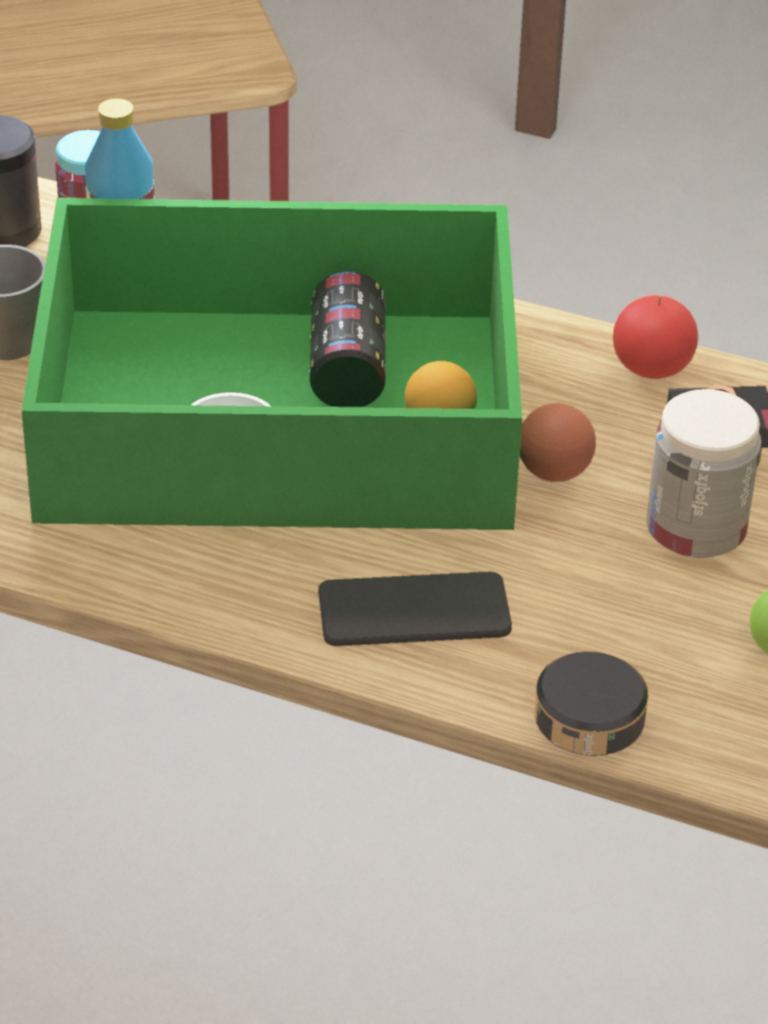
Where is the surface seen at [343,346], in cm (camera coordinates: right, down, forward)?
(-3.5, -14.2, 219.3)

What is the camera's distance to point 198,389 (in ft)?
7.38

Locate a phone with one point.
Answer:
(414,608)

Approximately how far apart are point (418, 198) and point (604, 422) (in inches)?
75.52

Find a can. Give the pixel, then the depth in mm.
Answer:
(591, 703), 1923 mm

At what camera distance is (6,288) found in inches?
90.43

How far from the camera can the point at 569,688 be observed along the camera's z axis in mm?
1934

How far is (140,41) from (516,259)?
735 millimetres

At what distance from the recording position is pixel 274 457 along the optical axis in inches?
81.46

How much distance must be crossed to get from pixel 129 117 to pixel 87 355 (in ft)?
0.70

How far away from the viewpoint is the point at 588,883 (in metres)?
3.02

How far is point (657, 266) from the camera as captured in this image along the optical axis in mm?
3970

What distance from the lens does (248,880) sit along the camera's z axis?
301.6 cm

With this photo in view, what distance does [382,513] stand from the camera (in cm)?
210.9

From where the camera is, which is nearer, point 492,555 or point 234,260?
point 492,555

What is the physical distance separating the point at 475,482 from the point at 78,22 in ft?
5.65

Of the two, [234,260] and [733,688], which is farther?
[234,260]

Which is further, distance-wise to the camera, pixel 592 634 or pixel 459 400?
pixel 459 400

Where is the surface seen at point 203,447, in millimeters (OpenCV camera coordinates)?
(-146, -52, 2062)
